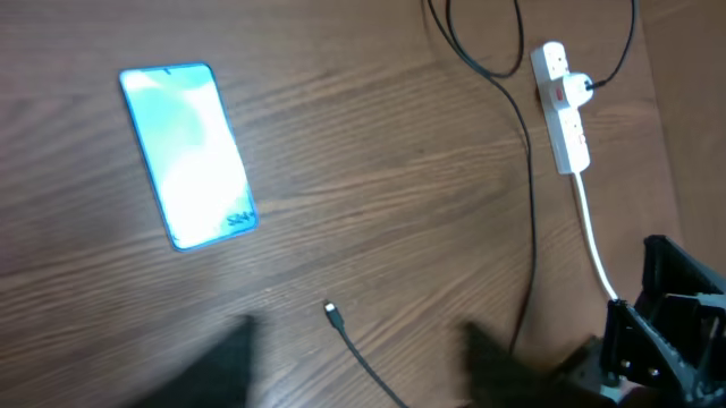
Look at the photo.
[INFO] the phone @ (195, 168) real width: 0.075 metres
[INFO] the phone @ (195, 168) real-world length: 0.155 metres
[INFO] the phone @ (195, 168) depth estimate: 0.321 metres
